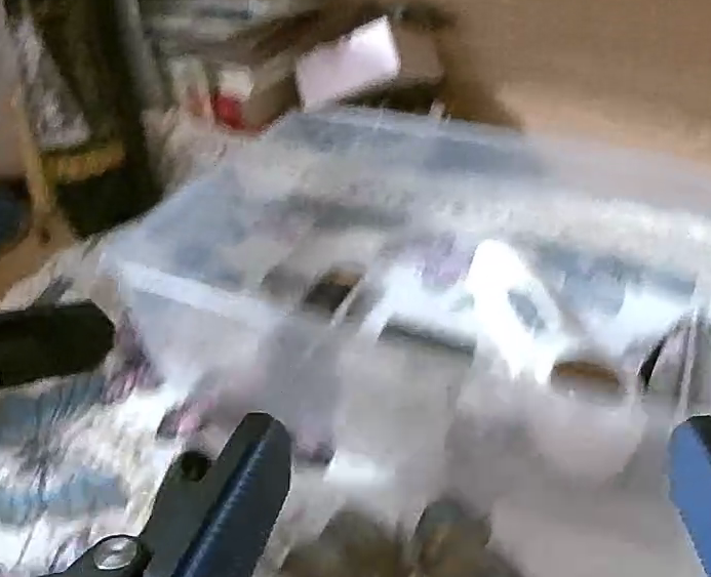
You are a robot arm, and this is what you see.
What's the range from the camera to point (130, 89), in centimetres?
Answer:
38.4 centimeters
Please compute the straight-line distance between point (119, 358) and point (50, 215). [centimetres]
Answer:
20.4 centimeters
what depth is point (293, 100) at
[centimetres]
Answer:
40.9 centimeters
Report the depth value at point (158, 8). [centimetres]
Answer:
36.9 centimeters
How far back from the lens is point (119, 358), in centimetres?
Answer:
30.4 centimeters
Tell me the distance from the viewpoint to point (495, 90). [centimetres]
Answer:
40.9 centimeters
Nearer to camera: point (69, 559), or point (50, 215)?
Answer:
point (69, 559)
